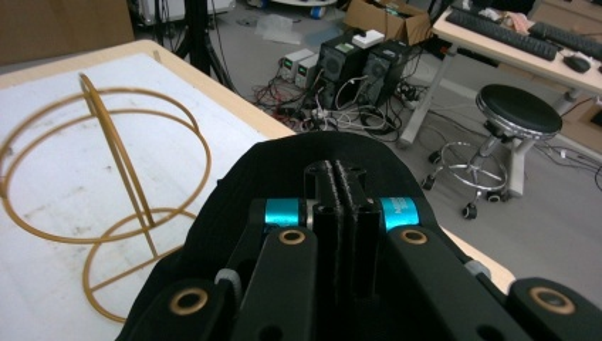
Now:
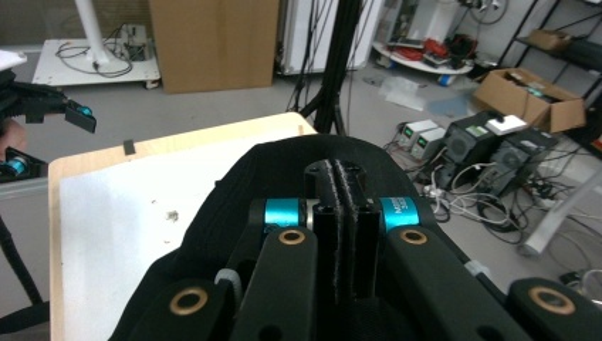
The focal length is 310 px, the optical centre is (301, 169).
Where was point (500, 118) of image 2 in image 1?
[363, 33]
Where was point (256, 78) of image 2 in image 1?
[114, 33]
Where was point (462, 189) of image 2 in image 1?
[345, 106]
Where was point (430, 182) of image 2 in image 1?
[316, 105]
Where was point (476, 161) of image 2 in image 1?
[350, 76]
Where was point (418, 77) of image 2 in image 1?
[291, 13]
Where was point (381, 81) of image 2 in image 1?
[255, 22]
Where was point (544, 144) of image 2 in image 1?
[401, 51]
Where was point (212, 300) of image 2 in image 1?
on the gripper
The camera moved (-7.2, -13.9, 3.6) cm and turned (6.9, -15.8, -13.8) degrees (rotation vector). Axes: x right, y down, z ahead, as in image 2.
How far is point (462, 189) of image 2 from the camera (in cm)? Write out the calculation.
Same point in image 1: (345, 106)
Lens distortion: small
Corrected for the turn = (345, 106) rotated by (-6.9, 15.8, 13.8) degrees = (447, 164)
Parallax in y = 164 - 189 = -25 px
Pixels from centre = 164 - 169 = -5 px
Depth = (focal length * move down - pixels from centre * move ahead) / parallax = (310 * (-13.9) - (-5) * 3.6) / (-25) = (-4309 - (-18)) / (-25) = -4291 / (-25) = 171.6 cm
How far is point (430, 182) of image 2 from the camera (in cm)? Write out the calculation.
Same point in image 1: (316, 105)
Lens distortion: small
Corrected for the turn = (316, 105) rotated by (-6.9, 15.8, 13.8) degrees = (415, 157)
Parallax in y = 157 - 182 = -25 px
Pixels from centre = 157 - 169 = -12 px
Depth = (focal length * move down - pixels from centre * move ahead) / parallax = (310 * (-13.9) - (-12) * 3.6) / (-25) = (-4309 - (-43.2)) / (-25) = -4265.8 / (-25) = 170.6 cm
